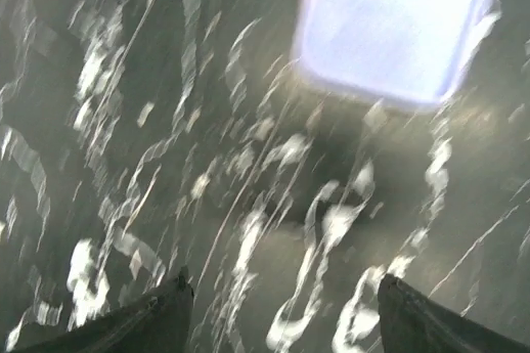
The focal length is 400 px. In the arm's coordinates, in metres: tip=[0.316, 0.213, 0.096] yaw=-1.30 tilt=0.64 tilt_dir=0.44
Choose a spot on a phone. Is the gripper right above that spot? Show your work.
Phone: at (395, 42)
Where the gripper would land: (302, 232)
Gap right in the image ≈ 0.045 m
Gap up in the image ≈ 0.098 m
Image right, in the arm's axes = (cos(yaw), sin(yaw)) = (cos(-1.30), sin(-1.30)) = (0.267, -0.964)
Image up, in the arm's axes = (-sin(yaw), cos(yaw)) = (0.964, 0.267)
Move = gap right × image right + gap up × image up = 0.045 × (0.267, -0.964) + 0.098 × (0.964, 0.267) = (0.106, -0.017) m
New position = tip + move = (0.316, 0.213) + (0.106, -0.017) = (0.422, 0.196) m
Distance to move = √(0.106² + (-0.017)²) = 0.107 m
Lined up (within 0.02 m)? 0.107 ≥ 0.02, so no
